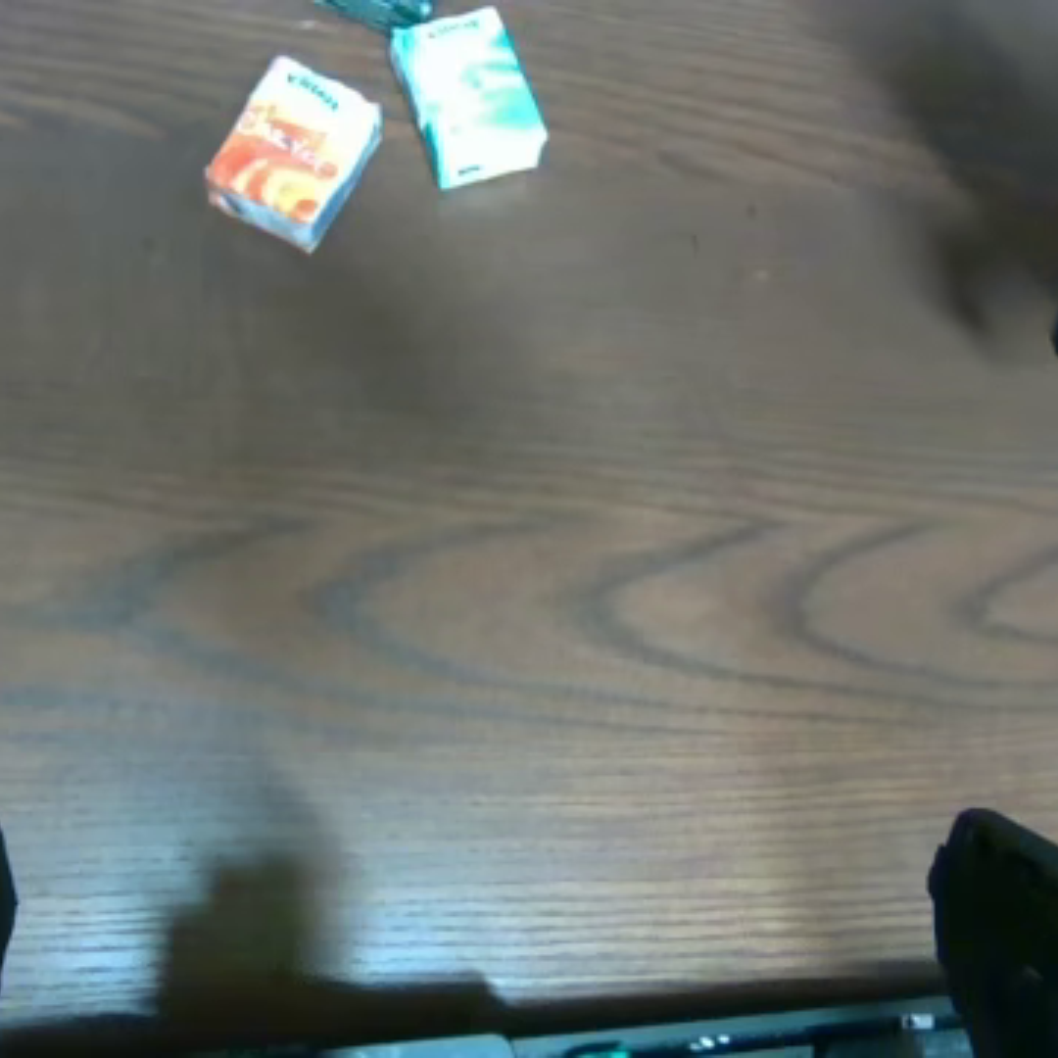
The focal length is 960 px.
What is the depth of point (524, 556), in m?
0.427
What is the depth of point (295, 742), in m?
0.393
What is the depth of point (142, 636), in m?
0.390
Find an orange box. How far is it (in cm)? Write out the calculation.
Pixel: (301, 142)
Endpoints: (254, 223), (334, 83)
Apparent span = √((334 - 254)² + (223 - 83)²) = 161 px
True span ≈ 7.4 cm
Distance = focal length × true span / apparent span = 960 × 7.4 / 161 = 44.1 cm
